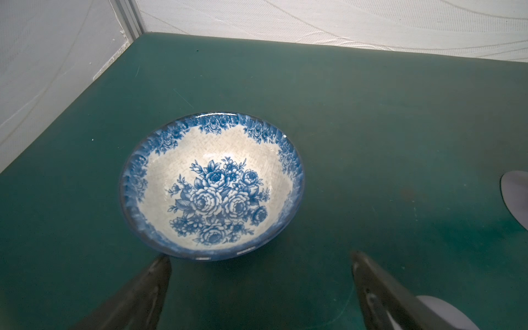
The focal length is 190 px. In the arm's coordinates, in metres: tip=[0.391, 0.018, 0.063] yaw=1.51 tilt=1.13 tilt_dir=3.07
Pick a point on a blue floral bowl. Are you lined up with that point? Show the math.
Blue floral bowl: at (211, 186)
Where the gripper would land, going straight down: (259, 279)
Gap right in the image ~ -0.044 m
Gap up in the image ~ 0.067 m
Image right, in the arm's axes = (cos(yaw), sin(yaw)) = (cos(1.51), sin(1.51)) = (0.061, 0.998)
Image up, in the arm's axes = (-sin(yaw), cos(yaw)) = (-0.998, 0.061)
Move = gap right * image right + gap up * image up = -0.044 * (0.061, 0.998) + 0.067 * (-0.998, 0.061) = (-0.070, -0.040) m
New position = tip + move = (0.391, 0.018) + (-0.070, -0.040) = (0.321, -0.022) m
Length of the move = sqrt((-0.070)**2 + (-0.040)**2) = 0.081 m
Lined up (within 0.02 m)? 0.081 >= 0.02, so no
